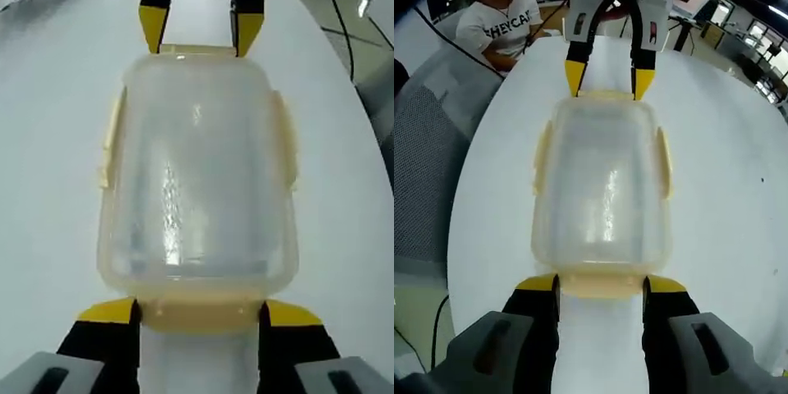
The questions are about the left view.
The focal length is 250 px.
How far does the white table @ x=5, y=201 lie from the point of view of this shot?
21.9 cm

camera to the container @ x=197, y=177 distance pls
17.8 cm

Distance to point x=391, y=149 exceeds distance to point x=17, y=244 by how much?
5.2 cm

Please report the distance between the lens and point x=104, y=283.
19.4 cm

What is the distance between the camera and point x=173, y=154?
18.1 cm

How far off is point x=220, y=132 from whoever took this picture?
18.8 cm

